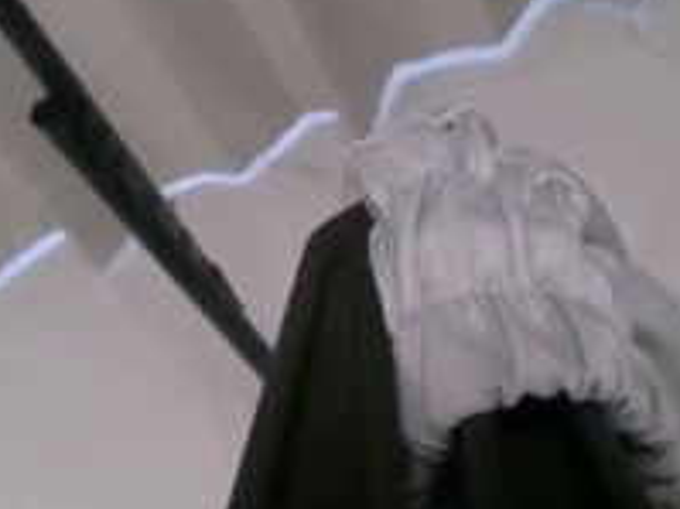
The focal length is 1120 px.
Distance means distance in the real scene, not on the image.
**How long would a straight line from the spot at (247, 87) to the spot at (46, 486) be?**
Close to 62 centimeters.

**How long would a straight line from the spot at (63, 336) to the spot at (568, 49) be?**
Close to 83 centimeters.

**How long would a straight line from the spot at (206, 80) to the spot at (336, 73) be?**
Close to 18 centimeters.

